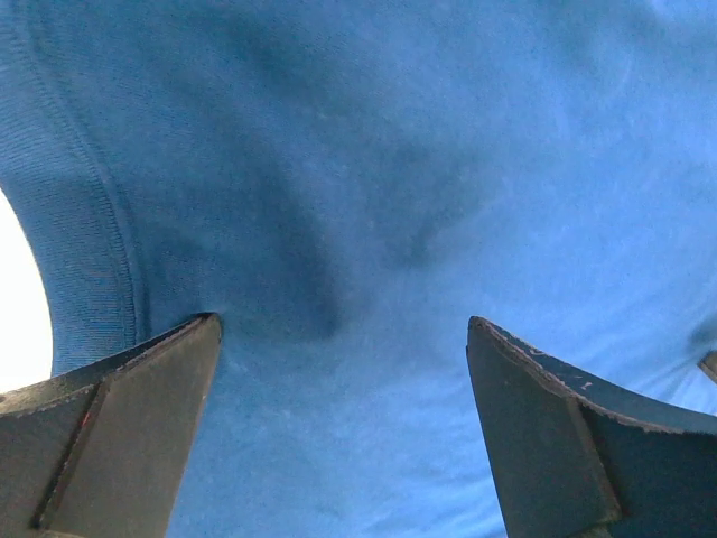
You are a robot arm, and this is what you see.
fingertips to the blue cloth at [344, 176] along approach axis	3.1 cm
